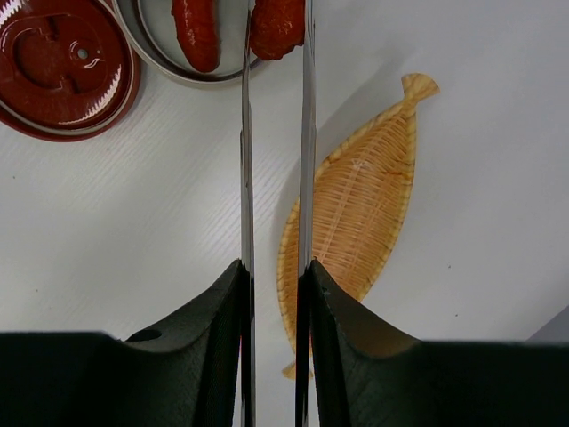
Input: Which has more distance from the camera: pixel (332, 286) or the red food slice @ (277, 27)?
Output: the red food slice @ (277, 27)
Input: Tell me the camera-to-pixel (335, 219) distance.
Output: 13.1 in
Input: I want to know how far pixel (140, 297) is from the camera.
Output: 13.2 in
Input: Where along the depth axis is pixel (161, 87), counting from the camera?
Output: 10.7 in
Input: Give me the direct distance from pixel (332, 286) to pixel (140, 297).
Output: 11.0 in
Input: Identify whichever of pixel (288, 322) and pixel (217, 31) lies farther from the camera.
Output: pixel (288, 322)
